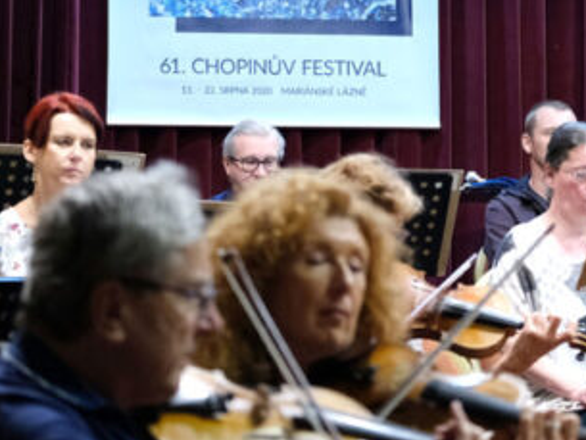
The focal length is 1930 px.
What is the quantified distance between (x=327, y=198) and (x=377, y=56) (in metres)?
5.23

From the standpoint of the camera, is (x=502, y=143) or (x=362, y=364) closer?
(x=362, y=364)

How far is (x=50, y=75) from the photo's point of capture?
7.69 metres

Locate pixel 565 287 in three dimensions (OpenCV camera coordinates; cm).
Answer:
(73, 18, 516)

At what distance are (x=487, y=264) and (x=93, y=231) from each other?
4.09 m

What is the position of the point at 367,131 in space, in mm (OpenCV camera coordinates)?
(302, -356, 7792)

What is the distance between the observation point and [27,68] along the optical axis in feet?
25.2

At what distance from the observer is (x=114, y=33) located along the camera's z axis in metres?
7.61

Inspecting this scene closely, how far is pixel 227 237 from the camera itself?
2.53m

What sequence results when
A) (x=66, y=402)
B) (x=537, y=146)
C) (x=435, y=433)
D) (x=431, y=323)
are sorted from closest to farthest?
(x=66, y=402) → (x=435, y=433) → (x=431, y=323) → (x=537, y=146)

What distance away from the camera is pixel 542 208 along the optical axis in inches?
262

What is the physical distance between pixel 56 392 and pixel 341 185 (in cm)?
90

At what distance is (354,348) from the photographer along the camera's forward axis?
2.56m

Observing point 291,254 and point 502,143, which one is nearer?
point 291,254

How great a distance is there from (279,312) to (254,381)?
11cm

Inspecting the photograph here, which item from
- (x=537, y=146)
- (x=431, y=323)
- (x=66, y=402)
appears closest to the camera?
(x=66, y=402)

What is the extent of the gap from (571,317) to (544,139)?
2157mm

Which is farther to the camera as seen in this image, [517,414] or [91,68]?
[91,68]

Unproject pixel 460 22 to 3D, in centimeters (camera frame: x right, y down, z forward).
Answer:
(68, -81, 789)

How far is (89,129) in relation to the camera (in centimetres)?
502

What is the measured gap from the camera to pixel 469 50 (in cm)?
790

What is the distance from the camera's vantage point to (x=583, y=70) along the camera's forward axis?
803cm

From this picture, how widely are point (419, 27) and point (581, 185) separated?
2.49 m
